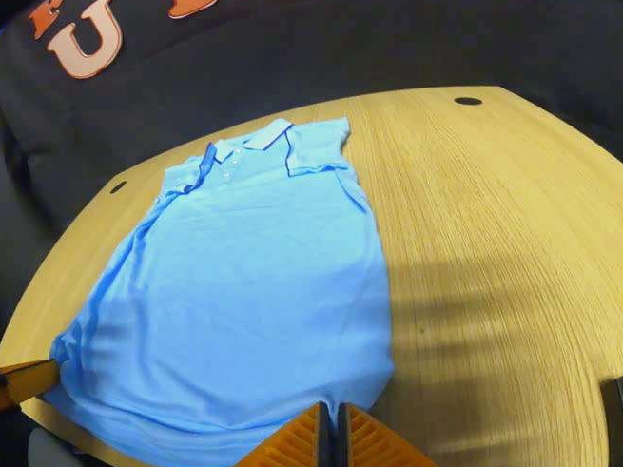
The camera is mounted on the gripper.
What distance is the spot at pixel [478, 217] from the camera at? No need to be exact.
It's roughly 0.23 m from the lens.
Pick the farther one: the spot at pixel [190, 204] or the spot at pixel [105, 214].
I think the spot at pixel [105, 214].
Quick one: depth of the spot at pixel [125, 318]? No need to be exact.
0.25 m.
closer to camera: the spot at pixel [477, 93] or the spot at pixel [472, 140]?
The closer one is the spot at pixel [472, 140].
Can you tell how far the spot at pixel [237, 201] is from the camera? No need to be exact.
Somewhere near 0.36 m.
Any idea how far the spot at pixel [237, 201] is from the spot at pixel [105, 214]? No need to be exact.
It's about 0.39 m.
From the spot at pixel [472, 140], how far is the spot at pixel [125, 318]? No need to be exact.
It comes to 0.46 m.
